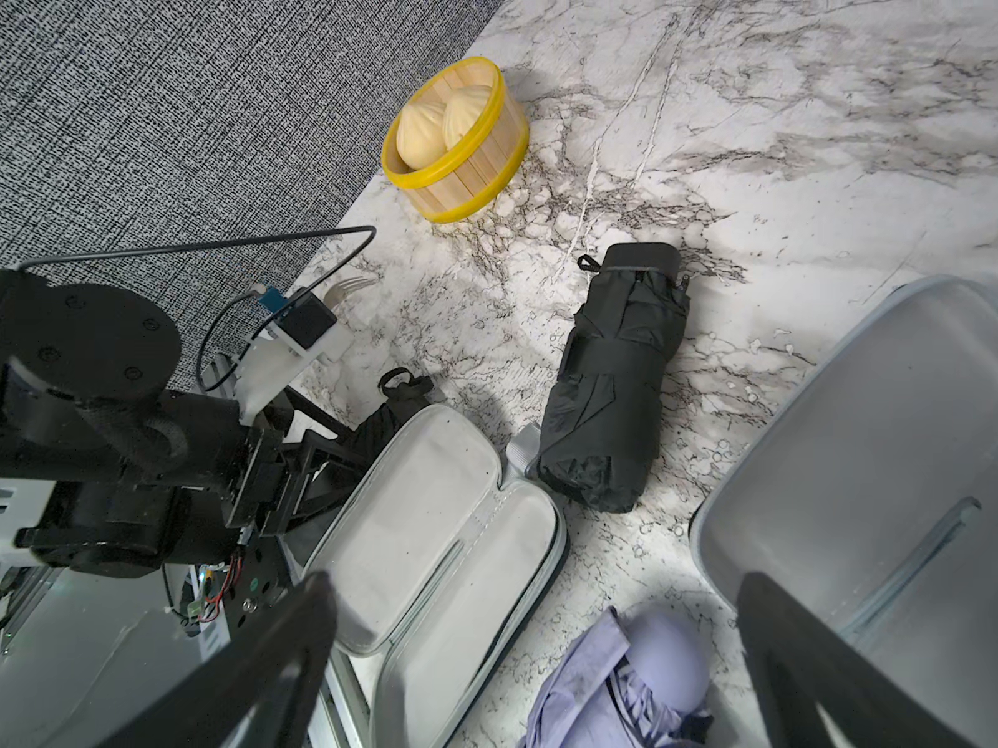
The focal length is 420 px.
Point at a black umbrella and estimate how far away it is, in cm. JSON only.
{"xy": [601, 422], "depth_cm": 24.7}
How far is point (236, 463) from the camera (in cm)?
28.3
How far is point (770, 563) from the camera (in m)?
0.227
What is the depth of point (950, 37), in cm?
30.0
